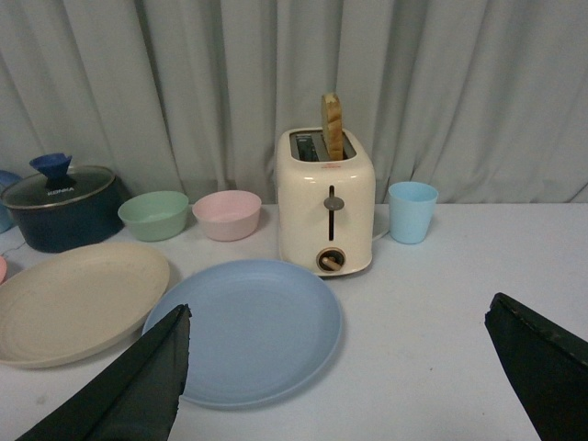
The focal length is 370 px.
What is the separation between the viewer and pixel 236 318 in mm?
448

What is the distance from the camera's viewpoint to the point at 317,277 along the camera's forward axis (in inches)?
18.72

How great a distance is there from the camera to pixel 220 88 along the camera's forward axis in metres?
0.593

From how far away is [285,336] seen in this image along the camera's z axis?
42.2 cm

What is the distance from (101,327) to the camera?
439 mm

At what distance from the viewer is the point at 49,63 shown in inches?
22.37

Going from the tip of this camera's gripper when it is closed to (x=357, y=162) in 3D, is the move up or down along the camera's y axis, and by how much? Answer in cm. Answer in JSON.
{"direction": "up", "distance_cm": 10.4}

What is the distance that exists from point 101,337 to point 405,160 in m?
0.539

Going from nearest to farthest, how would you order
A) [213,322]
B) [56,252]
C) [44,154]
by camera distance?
[213,322], [56,252], [44,154]

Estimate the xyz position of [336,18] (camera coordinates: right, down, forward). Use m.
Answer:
(0.062, -0.307, 0.541)

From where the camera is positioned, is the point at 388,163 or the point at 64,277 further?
the point at 388,163

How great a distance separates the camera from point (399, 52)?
565 mm

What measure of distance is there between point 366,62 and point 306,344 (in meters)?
0.413

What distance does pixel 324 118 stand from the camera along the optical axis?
0.527 meters

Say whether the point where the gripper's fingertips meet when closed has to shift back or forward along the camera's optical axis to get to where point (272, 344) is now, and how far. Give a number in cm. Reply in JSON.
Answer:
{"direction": "forward", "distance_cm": 31.3}

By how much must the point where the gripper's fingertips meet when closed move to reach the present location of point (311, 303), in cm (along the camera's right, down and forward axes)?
(1.3, 7.7, 36.2)

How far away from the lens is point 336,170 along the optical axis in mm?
455

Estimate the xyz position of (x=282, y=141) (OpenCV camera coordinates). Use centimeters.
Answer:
(-2.0, -13.1, 57.0)

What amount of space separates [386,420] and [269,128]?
0.467m

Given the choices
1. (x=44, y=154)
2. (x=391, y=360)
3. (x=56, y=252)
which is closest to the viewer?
(x=391, y=360)

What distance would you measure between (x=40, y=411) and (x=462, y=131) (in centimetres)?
68.9

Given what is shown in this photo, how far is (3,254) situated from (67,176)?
6.37 inches

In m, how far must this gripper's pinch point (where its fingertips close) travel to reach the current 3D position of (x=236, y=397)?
0.300

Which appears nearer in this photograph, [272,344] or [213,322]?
[272,344]

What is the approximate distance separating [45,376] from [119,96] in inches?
16.48

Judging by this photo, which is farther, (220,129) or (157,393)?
(220,129)

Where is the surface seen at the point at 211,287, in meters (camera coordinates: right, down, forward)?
(-0.111, 0.083, 0.488)
